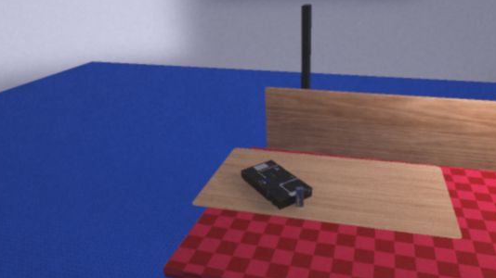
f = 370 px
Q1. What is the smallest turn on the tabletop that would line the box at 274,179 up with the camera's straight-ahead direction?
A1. roughly 29 degrees

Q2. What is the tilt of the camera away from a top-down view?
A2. roughly 65 degrees

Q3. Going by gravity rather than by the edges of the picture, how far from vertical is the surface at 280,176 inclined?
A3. roughly 90 degrees

